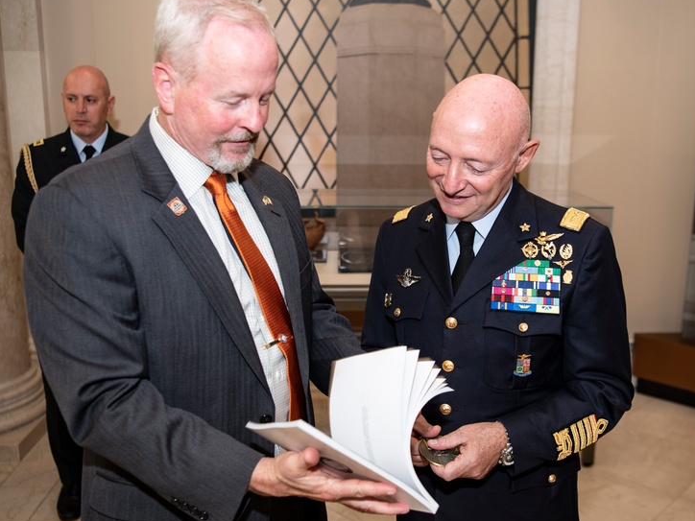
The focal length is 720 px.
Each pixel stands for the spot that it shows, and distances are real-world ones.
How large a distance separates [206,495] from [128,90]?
12.9 feet

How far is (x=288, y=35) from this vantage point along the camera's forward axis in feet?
15.9

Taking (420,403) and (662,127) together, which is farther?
(662,127)

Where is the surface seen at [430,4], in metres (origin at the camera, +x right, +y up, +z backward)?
(0.56, 1.71, -4.83)

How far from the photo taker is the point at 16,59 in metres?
4.53

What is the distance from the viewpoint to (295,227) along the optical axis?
170 cm

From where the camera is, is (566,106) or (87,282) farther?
(566,106)

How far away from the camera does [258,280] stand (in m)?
1.45

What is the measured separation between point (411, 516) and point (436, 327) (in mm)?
465

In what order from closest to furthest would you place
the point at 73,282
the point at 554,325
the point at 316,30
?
1. the point at 73,282
2. the point at 554,325
3. the point at 316,30

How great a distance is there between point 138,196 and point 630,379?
3.64 feet

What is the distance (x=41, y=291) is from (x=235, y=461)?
1.49ft

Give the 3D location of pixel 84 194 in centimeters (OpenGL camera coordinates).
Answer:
(-46, 12, -130)

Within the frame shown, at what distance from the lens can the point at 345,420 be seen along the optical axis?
4.32ft

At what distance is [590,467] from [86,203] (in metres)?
3.30

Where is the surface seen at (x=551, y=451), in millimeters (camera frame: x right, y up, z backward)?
(442, -415, -1532)

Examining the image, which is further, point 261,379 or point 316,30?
point 316,30

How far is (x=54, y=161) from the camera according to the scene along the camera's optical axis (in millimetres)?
3432

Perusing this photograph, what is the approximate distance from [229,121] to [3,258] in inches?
119

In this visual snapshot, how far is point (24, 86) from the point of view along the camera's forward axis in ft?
14.9

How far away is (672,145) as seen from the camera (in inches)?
196

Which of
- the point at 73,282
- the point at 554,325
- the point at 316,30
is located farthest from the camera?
the point at 316,30

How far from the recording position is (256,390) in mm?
1451
